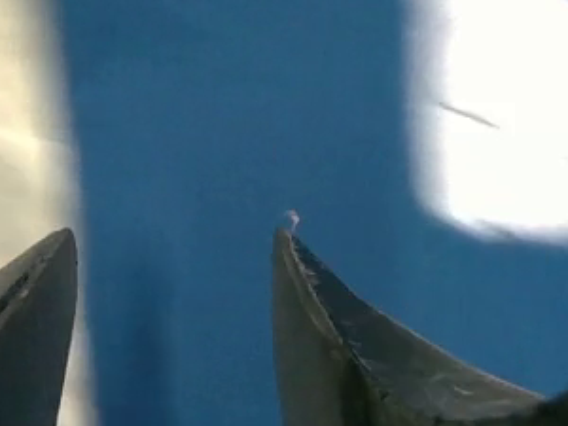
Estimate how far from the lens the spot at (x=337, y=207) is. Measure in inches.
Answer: 9.5 inches
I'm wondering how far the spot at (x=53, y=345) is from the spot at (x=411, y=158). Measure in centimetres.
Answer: 14.8 centimetres
